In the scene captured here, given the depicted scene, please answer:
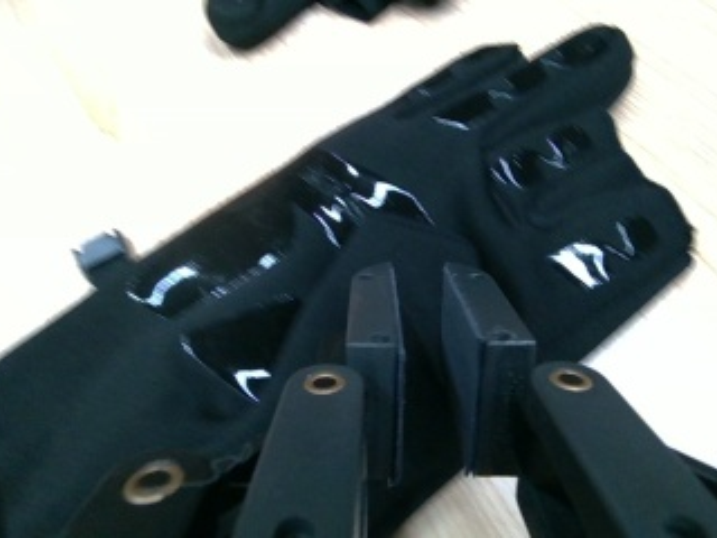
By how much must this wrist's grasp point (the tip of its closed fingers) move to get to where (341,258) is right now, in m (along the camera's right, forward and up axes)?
(-0.017, 0.010, 0.009)

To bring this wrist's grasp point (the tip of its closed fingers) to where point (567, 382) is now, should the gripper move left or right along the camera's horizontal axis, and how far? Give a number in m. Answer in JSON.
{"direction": "right", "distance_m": 0.017}

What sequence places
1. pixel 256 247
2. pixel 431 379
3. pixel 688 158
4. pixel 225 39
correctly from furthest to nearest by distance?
pixel 225 39 > pixel 688 158 > pixel 256 247 > pixel 431 379

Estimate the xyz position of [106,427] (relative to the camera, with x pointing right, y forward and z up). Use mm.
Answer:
(-49, 96, -31)

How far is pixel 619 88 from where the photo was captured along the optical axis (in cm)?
15.9

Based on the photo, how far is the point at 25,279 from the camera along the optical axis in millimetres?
142

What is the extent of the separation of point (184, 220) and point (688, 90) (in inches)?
6.85

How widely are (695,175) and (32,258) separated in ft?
0.664

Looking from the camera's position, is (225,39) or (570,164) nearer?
(570,164)

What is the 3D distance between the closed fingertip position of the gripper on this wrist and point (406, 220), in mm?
25

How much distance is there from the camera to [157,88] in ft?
0.569

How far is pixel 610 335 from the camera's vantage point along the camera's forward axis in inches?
4.87

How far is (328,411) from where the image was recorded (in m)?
0.063

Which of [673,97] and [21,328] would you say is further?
[673,97]

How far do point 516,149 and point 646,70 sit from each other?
0.072m

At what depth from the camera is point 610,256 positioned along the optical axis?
5.14 inches

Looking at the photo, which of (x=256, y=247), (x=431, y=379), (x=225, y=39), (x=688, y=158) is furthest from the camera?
(x=225, y=39)

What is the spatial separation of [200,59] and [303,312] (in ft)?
0.386

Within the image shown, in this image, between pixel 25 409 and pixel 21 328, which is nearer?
pixel 25 409

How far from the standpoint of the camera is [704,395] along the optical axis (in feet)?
0.390

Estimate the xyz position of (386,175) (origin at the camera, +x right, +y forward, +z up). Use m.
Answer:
(0.008, 0.135, 0.026)

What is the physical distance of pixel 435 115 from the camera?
148mm

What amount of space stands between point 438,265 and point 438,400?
3.6cm

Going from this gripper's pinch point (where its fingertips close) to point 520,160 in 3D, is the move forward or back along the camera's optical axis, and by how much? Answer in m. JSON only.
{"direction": "forward", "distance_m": 0.026}

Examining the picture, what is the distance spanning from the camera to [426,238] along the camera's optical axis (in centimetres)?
12.5

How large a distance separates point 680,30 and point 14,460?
241 mm

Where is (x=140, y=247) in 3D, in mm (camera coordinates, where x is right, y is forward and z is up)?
(-64, 145, 6)
